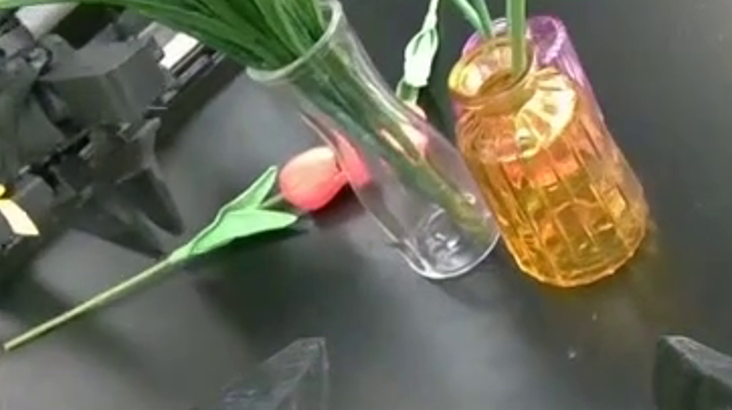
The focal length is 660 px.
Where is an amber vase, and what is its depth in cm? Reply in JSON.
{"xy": [555, 174], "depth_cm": 25.4}
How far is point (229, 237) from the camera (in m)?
0.45
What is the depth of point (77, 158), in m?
0.39
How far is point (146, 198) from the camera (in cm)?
43.6
